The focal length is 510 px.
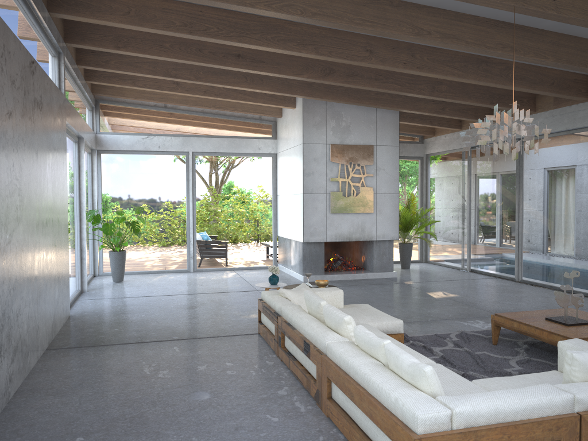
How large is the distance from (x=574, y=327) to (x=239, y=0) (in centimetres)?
464

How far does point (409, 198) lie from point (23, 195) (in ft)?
28.8

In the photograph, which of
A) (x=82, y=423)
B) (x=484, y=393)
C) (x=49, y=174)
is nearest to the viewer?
(x=484, y=393)

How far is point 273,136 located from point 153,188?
2.94 m

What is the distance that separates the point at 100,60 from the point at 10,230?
495 centimetres

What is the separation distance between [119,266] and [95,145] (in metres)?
2.64

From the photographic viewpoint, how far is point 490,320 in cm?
666

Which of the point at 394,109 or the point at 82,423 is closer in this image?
the point at 82,423

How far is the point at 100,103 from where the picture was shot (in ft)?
35.4

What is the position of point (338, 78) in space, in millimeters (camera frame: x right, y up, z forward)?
(705, 2241, 8063)

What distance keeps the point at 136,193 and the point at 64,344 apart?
585cm

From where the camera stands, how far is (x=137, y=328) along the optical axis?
20.6ft

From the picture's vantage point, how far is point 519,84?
24.9 feet

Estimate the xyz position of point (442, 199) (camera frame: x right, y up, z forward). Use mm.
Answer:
(3552, 502, 12186)

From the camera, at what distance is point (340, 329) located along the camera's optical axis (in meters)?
4.00

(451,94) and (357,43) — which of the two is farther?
(451,94)

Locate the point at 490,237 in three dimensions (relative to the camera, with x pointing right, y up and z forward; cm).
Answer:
(409, -35, 1062)

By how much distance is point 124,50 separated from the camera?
719cm

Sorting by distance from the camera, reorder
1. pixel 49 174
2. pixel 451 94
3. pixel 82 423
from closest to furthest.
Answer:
pixel 82 423
pixel 49 174
pixel 451 94

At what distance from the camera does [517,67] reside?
7582 mm

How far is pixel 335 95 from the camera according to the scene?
9302 mm

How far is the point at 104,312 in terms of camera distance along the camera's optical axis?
7.26m
